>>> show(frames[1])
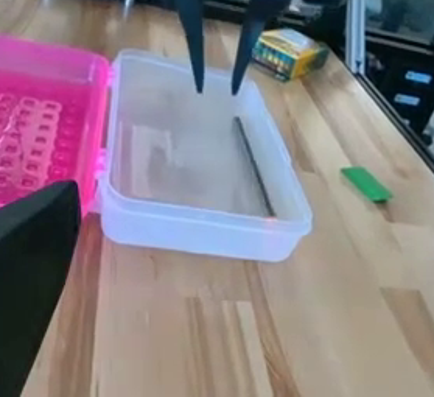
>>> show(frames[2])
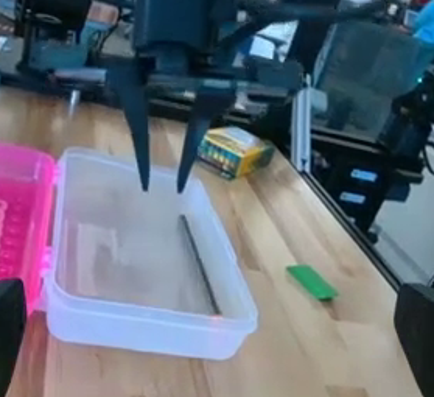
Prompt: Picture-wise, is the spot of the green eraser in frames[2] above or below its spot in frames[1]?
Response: Below.

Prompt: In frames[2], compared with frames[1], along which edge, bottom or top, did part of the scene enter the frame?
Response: Top.

